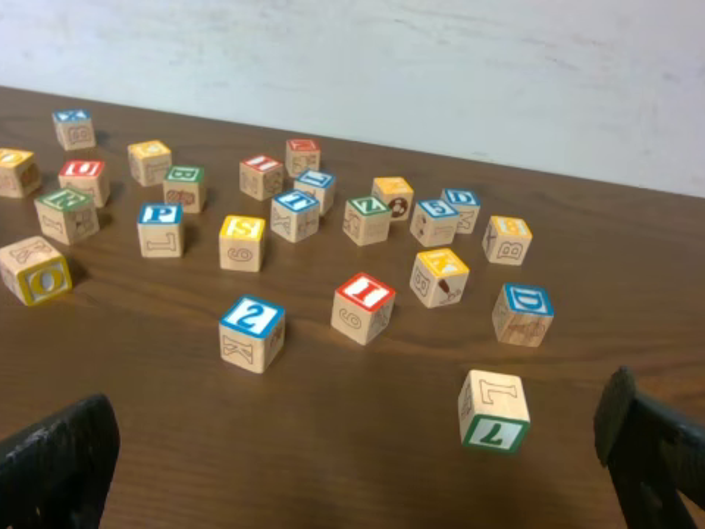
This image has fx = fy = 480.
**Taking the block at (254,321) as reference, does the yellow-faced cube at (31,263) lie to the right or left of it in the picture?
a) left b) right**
a

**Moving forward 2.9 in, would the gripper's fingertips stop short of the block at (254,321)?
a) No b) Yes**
b

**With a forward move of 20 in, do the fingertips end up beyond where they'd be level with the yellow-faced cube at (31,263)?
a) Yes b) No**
a

